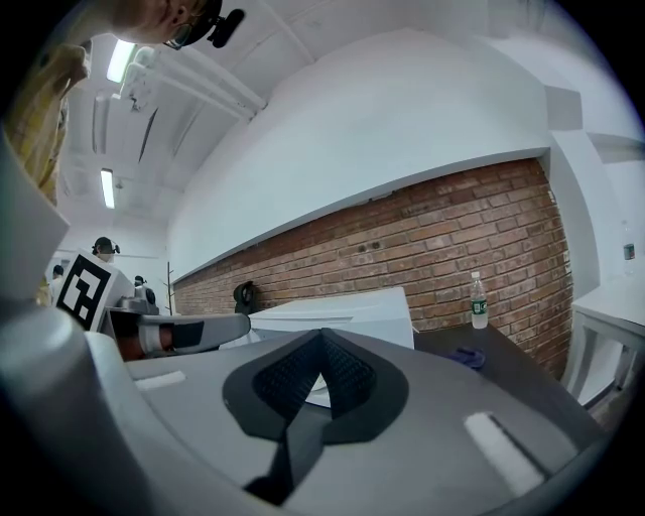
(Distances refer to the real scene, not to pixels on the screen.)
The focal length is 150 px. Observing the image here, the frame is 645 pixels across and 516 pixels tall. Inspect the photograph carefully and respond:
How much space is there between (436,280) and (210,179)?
235.6cm

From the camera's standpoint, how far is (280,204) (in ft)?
2.833

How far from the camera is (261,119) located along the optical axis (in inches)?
43.36

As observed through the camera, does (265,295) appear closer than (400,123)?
No

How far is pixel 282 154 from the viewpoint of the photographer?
89.6cm

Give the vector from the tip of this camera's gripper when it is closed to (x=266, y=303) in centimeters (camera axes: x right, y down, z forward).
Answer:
(-41.4, 30.7, 95.9)

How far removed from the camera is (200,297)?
5.785ft

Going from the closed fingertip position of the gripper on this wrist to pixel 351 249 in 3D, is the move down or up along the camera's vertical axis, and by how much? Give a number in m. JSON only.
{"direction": "up", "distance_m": 0.085}

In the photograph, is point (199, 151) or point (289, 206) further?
point (199, 151)

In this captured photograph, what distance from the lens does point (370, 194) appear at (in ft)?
2.170

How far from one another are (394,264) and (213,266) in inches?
72.37

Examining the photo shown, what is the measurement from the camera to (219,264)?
4.809ft

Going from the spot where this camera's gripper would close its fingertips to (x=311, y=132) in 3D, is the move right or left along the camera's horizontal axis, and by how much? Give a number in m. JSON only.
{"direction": "left", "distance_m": 0.063}

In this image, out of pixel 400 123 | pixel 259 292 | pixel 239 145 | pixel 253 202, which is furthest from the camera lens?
pixel 239 145

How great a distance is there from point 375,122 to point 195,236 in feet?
7.207

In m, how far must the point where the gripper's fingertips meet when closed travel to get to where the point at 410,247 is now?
0.684

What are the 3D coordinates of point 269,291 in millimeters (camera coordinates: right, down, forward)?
(-390, 264, 1056)

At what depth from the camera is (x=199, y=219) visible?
1570 millimetres

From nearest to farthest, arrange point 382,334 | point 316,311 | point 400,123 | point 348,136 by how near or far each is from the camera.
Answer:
point 382,334, point 316,311, point 400,123, point 348,136

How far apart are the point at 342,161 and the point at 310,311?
2.291 ft

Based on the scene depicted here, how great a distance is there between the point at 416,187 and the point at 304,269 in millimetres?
753

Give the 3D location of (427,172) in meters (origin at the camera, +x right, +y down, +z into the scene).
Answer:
(0.441, -0.349, 0.523)

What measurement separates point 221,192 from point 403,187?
5.151ft

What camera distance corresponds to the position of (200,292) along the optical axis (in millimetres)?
1757

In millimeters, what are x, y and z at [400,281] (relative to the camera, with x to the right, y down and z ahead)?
(359, 122, 658)

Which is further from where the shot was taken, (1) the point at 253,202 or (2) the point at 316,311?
(1) the point at 253,202

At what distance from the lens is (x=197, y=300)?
1834 mm
